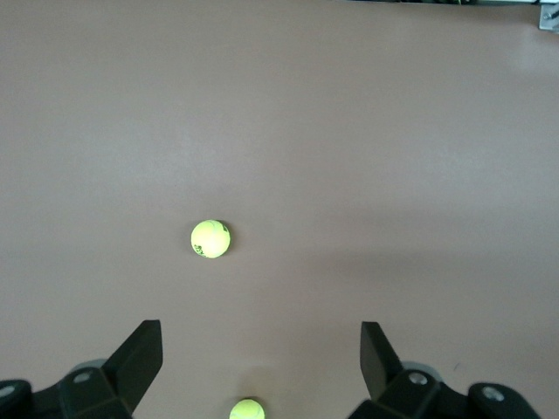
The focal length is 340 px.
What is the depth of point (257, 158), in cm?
62.8
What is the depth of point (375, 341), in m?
0.13
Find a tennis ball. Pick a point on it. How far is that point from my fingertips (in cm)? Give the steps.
Where the fingertips would meet: at (260, 341), depth ~ 16.4 cm
Tennis ball: at (210, 239), depth ~ 58.9 cm
Ahead = object depth - fingertip depth = 58.9 - 16.4 = 42.5 cm
Right of the fingertips ~ -11.3 cm
Down from the fingertips ~ -1.6 cm
Straight-line distance = sqrt(ahead**2 + right**2 + down**2) = sqrt(42.5**2 + (-11.3)**2 + (-1.6)**2) = 44.0 cm
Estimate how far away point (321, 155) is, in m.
0.63
